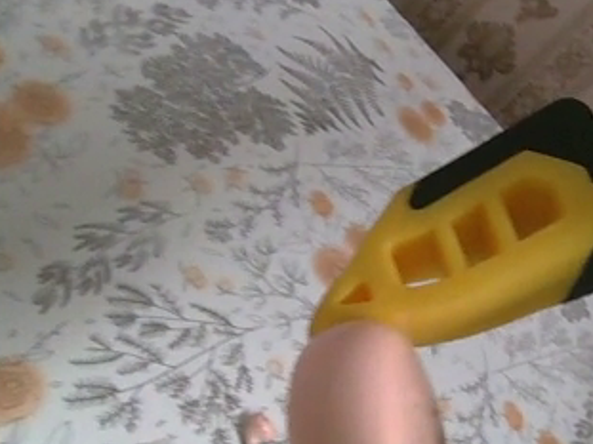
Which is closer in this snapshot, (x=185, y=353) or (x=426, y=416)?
(x=426, y=416)

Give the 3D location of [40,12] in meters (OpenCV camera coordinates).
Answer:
(-0.153, -0.127, 0.484)

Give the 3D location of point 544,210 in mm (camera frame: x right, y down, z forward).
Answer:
(47, -2, 135)

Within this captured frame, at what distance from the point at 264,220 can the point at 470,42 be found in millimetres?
429

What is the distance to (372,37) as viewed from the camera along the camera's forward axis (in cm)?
70.8

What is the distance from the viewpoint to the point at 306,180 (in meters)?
0.53

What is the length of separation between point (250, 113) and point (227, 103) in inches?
0.70

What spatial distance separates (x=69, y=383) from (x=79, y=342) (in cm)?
2.3

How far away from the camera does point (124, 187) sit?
1.441 ft

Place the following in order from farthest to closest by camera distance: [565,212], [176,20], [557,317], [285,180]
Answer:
[557,317]
[176,20]
[285,180]
[565,212]

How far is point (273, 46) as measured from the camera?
1.983ft

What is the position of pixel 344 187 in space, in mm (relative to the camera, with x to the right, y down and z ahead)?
(36, -25, 550)

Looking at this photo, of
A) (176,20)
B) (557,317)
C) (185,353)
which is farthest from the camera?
(557,317)

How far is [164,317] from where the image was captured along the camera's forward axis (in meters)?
0.40

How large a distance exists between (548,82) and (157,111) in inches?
18.11

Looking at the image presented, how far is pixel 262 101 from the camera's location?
0.56 metres

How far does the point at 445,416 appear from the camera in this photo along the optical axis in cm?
46.8

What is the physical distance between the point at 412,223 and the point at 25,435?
25.0 cm

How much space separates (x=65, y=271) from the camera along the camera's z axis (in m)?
0.39

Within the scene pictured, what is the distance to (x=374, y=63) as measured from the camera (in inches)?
26.72

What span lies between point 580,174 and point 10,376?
28.6 cm

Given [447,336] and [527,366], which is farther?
[527,366]

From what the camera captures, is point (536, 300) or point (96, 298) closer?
point (536, 300)
